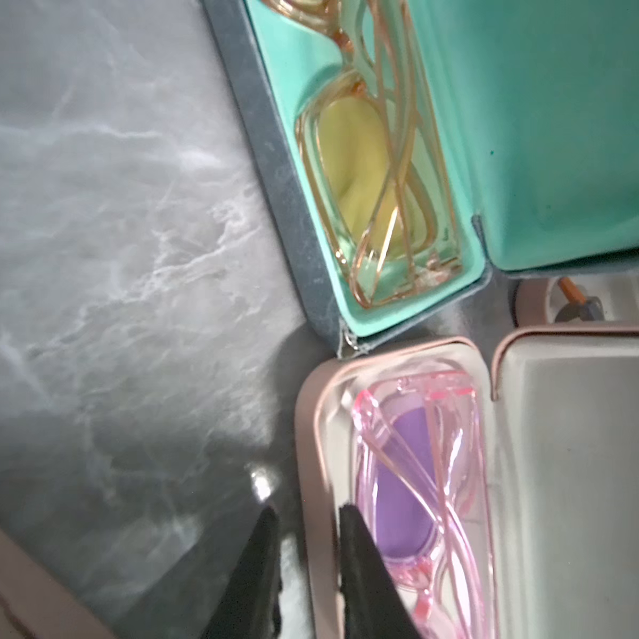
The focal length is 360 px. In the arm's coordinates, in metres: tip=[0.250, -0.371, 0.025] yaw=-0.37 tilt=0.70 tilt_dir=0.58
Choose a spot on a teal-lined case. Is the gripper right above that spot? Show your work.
Teal-lined case: pixel (595, 138)
Where the gripper would land: (321, 520)
Gap right in the picture ≈ 0.049 m
Gap up in the picture ≈ 0.089 m
Picture right, in the arm's axes = (cos(yaw), sin(yaw)) = (cos(-0.37), sin(-0.37)) = (0.932, -0.362)
Picture up, in the arm's axes = (-sin(yaw), cos(yaw)) = (0.362, 0.932)
Move = gap right * picture right + gap up * picture up = 0.049 * (0.932, -0.362) + 0.089 * (0.362, 0.932) = (0.078, 0.065) m
Target = tip + move = (0.250, -0.371) + (0.078, 0.065) = (0.328, -0.306) m
Distance to move = sqrt(0.078^2 + 0.065^2) = 0.102 m
Lined up (within 0.02 m)? 0.102 >= 0.02, so no
